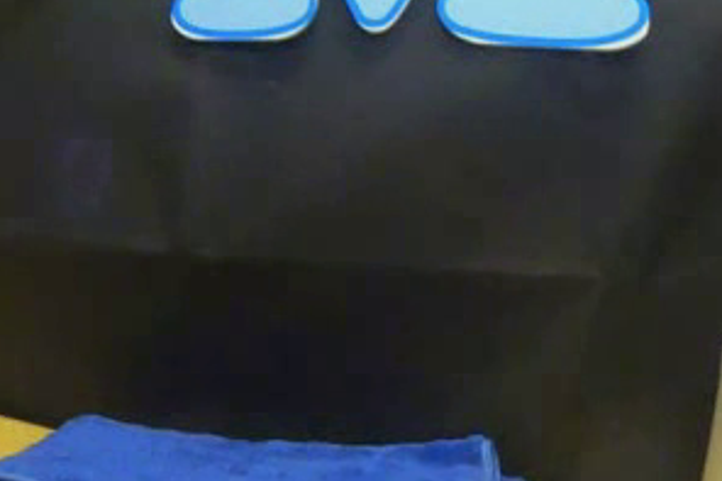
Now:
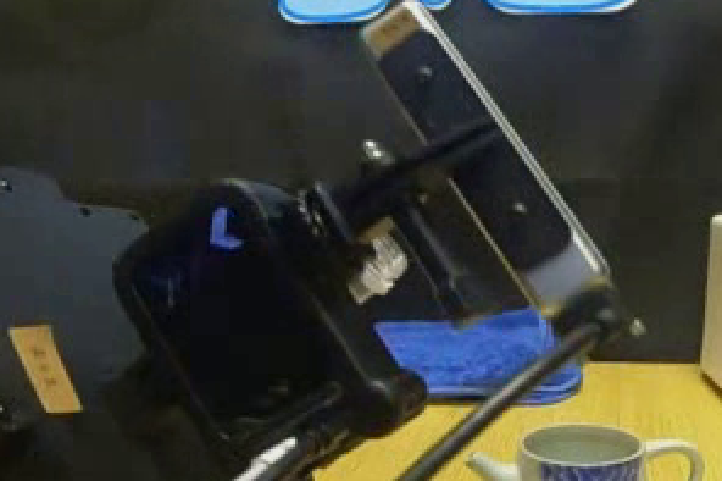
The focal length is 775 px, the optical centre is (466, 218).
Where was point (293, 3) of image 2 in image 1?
[191, 12]
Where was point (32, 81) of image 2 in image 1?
out of view
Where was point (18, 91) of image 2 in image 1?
out of view
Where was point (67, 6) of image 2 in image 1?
out of view
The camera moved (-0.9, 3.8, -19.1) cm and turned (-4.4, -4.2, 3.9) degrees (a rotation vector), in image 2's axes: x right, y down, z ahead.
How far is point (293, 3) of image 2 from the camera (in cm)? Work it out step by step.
Same point in image 1: (191, 12)
Lens distortion: too large to triangulate
Depth ≈ 72.8 cm
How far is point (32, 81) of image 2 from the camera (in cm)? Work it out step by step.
Same point in image 1: out of view, so can't triangulate
Depth ≈ 75.6 cm
